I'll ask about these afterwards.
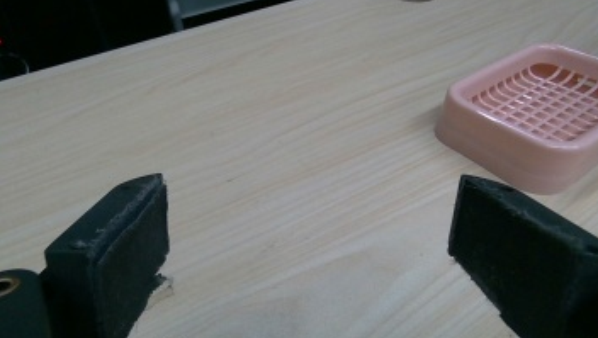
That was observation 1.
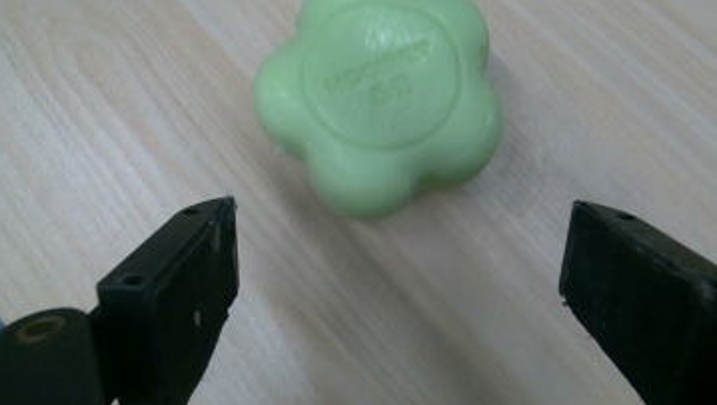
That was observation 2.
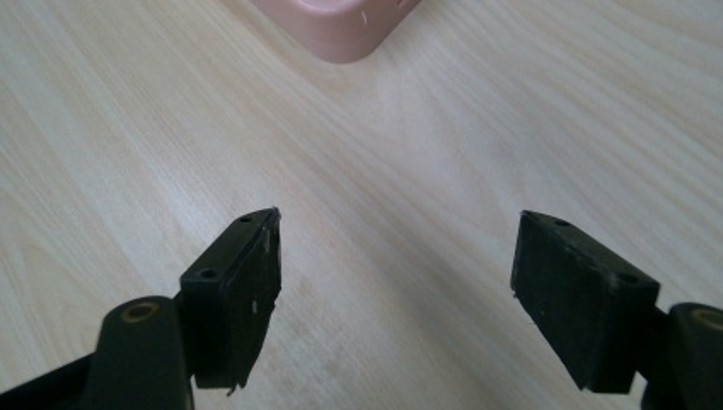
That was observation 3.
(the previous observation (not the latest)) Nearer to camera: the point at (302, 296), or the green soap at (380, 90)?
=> the green soap at (380, 90)
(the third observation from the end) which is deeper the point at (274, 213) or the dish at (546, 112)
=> the dish at (546, 112)
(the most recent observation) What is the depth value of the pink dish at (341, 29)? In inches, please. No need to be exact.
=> 6 inches
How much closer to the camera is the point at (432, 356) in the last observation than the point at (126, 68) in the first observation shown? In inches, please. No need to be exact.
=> 8 inches
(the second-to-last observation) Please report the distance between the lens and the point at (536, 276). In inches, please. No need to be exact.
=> 5 inches
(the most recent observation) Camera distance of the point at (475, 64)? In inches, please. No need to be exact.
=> 7 inches
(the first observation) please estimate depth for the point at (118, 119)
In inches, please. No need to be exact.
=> 12 inches
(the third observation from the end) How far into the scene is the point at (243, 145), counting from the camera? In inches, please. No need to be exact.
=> 10 inches
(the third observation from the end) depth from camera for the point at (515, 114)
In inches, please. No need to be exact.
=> 10 inches
